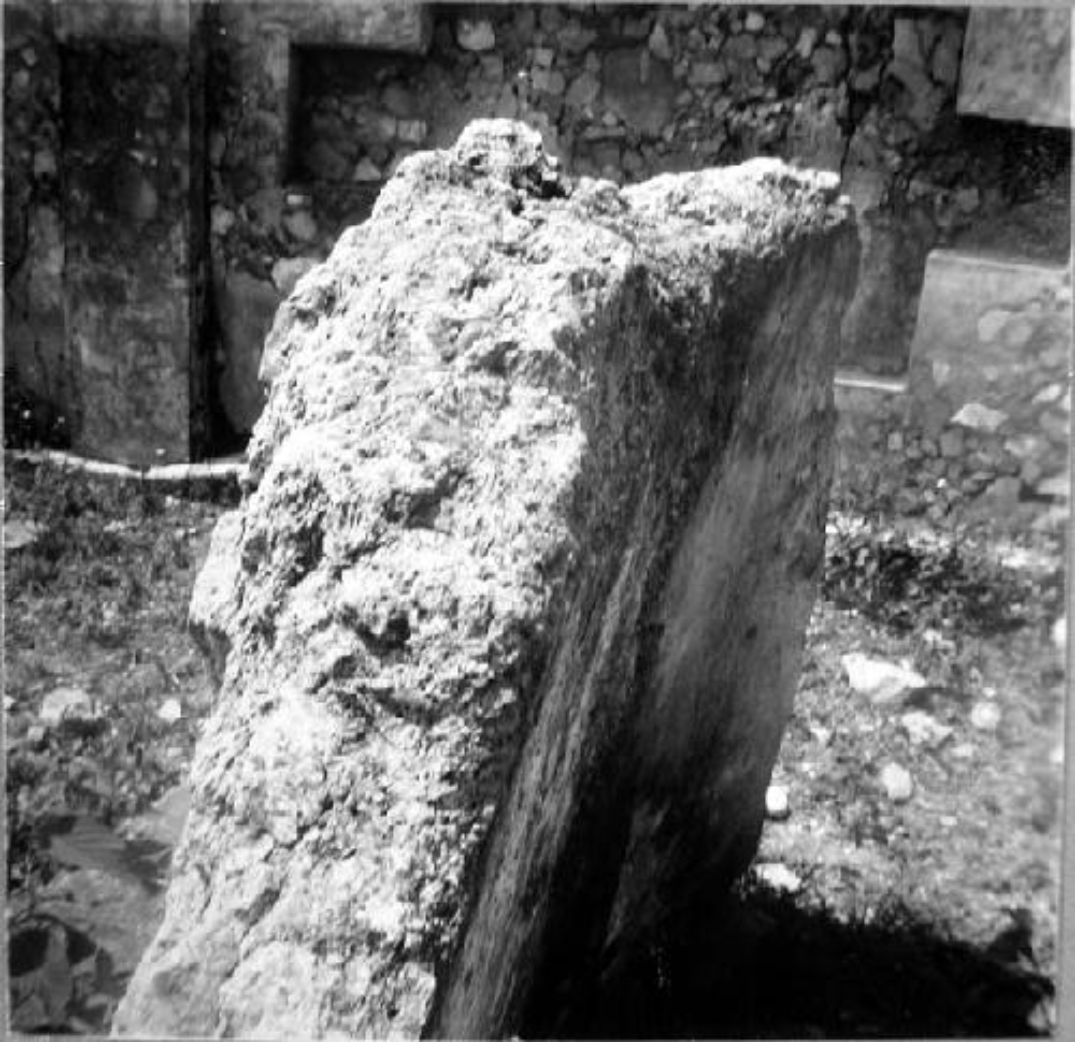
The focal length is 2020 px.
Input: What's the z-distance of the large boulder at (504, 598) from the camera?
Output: 2.0 m
